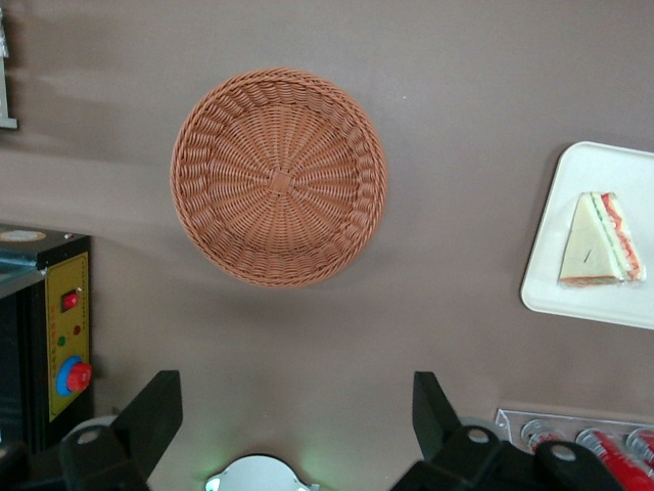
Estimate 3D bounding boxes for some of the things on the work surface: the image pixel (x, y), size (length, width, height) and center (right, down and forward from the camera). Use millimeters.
round wicker basket: [278, 176], [282, 282, 55], [-67, -89, 563] mm

